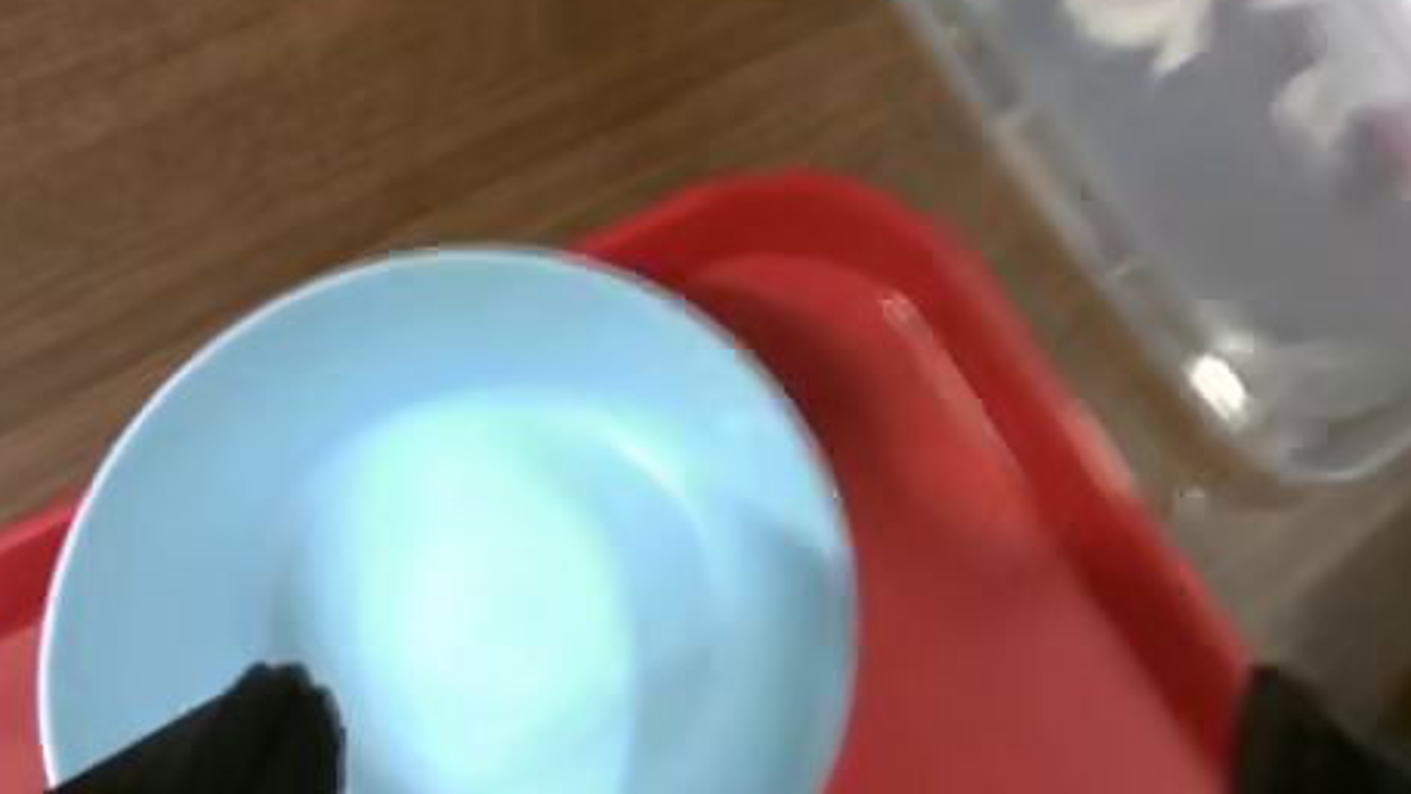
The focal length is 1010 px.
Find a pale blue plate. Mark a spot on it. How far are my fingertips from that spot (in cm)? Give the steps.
Where the fingertips would meet: at (777, 719), depth ≈ 9.5 cm
Pale blue plate: at (464, 489), depth ≈ 19.9 cm
Ahead = object depth − fingertip depth = 19.9 − 9.5 = 10.4 cm
Right of the fingertips ≈ -6.3 cm
Down from the fingertips ≈ -0.9 cm
Distance = √(ahead² + right² + down²) = √(10.4² + (-6.3)² + (-0.9)²) = 12.2 cm
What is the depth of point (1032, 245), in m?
0.245
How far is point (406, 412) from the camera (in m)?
0.189
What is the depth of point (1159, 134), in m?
0.224
